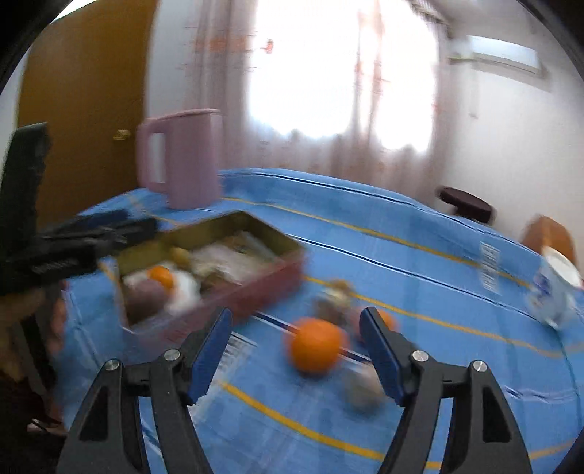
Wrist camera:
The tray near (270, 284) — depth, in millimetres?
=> Somewhere near 216 mm.
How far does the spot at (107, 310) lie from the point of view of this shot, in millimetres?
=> Close to 188 mm.
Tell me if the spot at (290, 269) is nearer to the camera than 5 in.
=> Nope.
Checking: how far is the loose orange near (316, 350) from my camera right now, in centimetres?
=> 15.3 cm.
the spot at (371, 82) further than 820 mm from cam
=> Yep.
